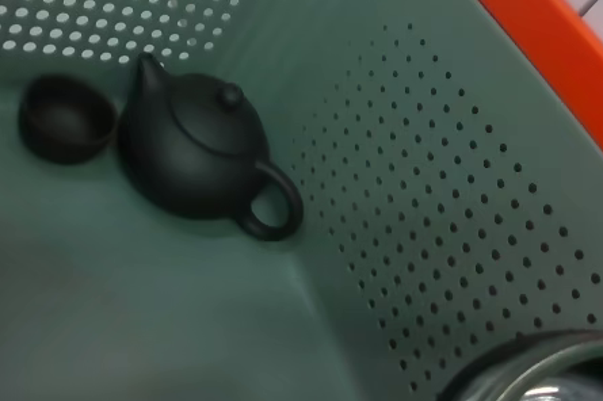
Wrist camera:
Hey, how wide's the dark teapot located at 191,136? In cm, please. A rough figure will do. about 9 cm
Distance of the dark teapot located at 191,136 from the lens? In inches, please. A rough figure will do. about 16 in
